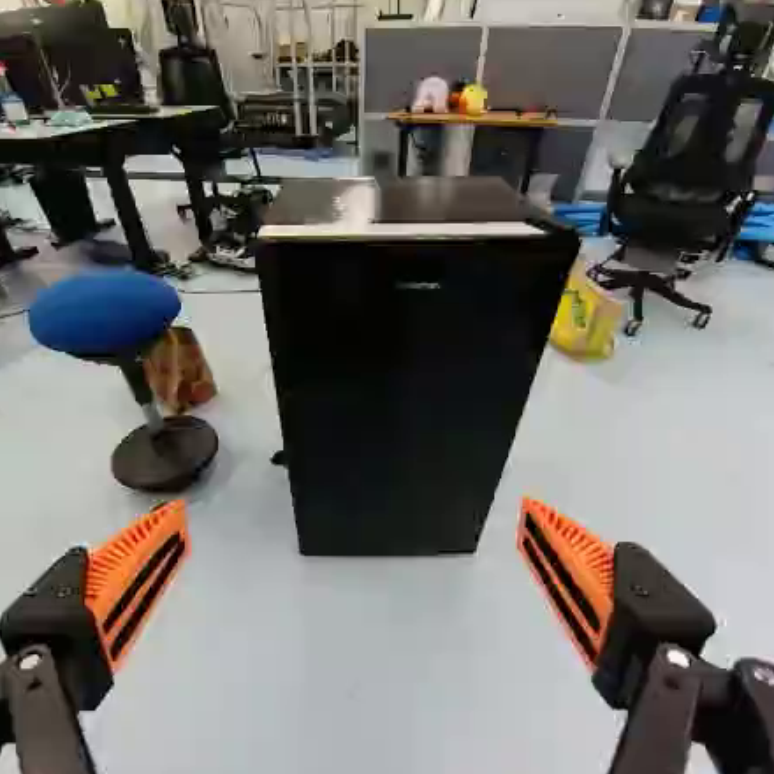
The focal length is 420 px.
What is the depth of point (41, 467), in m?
1.31
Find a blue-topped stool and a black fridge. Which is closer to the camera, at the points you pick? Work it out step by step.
Blue-topped stool: pixel (104, 310), depth ≈ 88.0 cm
Black fridge: pixel (410, 357), depth ≈ 69.4 cm
Depths: 69.4 < 88.0
Closer to the camera: black fridge
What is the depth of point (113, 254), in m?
2.68
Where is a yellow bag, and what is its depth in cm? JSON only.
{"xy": [584, 317], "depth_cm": 168.6}
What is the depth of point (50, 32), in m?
1.74
